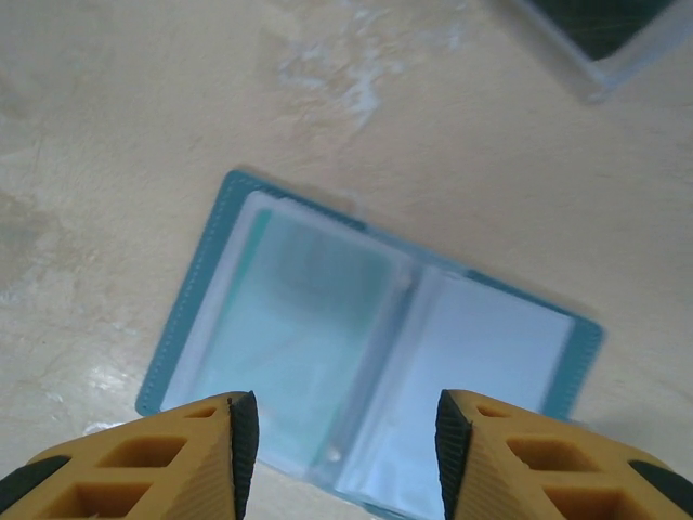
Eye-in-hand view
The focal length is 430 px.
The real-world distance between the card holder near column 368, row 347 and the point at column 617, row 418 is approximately 11 cm.
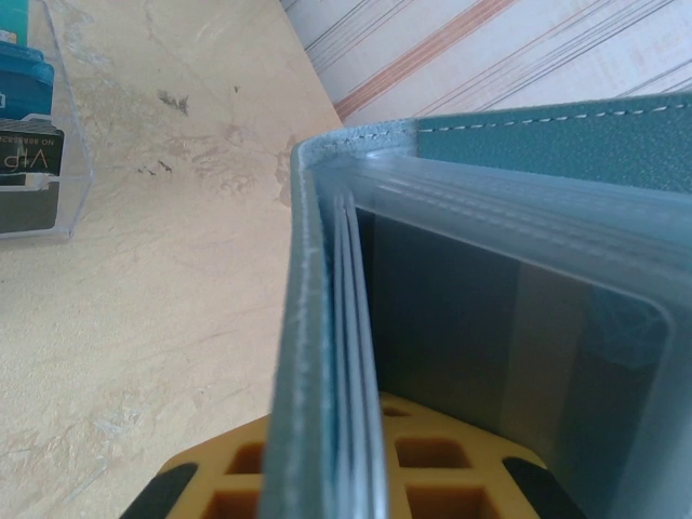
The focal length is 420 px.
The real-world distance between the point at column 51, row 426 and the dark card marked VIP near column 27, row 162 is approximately 13 cm.
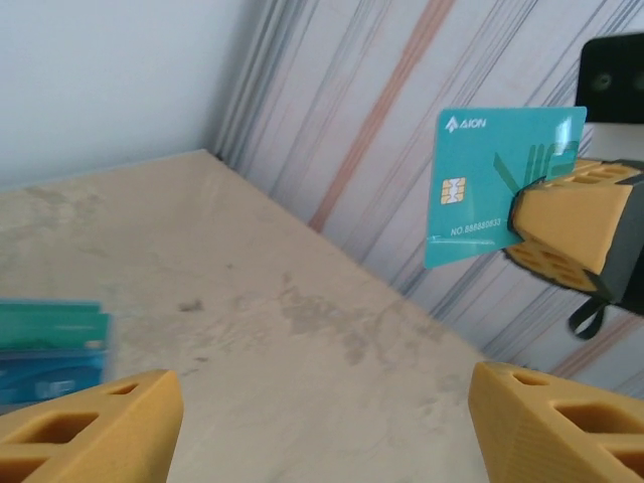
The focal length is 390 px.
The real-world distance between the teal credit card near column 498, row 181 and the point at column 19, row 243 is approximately 50 cm.
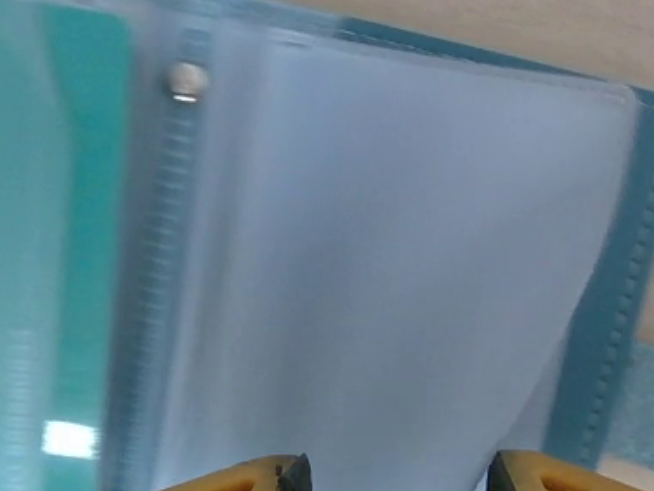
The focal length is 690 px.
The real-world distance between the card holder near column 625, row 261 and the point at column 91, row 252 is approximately 8 cm.
